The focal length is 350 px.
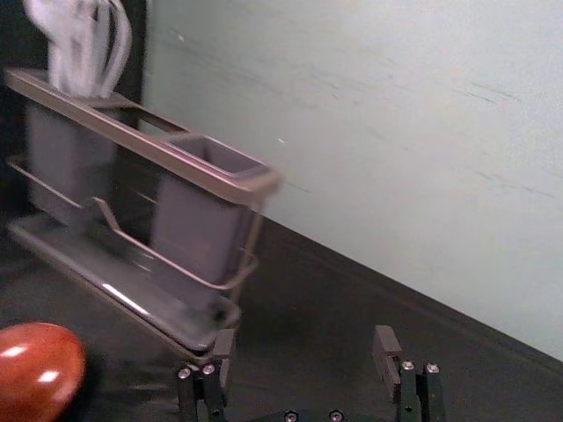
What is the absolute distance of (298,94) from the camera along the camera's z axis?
30.10 inches

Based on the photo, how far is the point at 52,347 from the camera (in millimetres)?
231

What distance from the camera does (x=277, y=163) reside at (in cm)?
83.7

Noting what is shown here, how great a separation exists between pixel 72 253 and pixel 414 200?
64.2 cm

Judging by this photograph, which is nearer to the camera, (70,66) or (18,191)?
(70,66)

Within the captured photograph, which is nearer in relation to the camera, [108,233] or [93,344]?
[93,344]

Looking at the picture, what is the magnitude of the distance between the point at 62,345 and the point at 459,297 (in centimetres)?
77.8

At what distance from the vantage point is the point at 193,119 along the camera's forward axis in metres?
0.886

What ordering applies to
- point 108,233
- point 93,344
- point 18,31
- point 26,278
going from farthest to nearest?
point 18,31 > point 108,233 > point 26,278 > point 93,344

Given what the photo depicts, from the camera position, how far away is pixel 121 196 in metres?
0.481

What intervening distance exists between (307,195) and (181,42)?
479 mm

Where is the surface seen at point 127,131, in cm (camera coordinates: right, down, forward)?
(-10.6, -5.6, 23.8)

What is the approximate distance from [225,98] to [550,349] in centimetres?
91.8

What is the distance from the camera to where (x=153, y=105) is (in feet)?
3.023

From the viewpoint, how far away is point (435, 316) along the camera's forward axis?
17.42 inches

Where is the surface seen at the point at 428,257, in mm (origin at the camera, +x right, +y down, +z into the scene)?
(330, 101, 771)

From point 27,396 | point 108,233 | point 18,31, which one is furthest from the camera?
point 18,31

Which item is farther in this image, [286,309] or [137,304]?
[286,309]

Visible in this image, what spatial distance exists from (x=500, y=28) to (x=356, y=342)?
23.30 inches

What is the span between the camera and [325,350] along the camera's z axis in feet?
1.140

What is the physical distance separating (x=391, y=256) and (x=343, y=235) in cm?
12.1

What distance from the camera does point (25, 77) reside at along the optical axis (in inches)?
10.69

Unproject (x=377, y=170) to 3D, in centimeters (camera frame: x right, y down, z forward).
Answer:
(21.1, -8.9, 75.2)
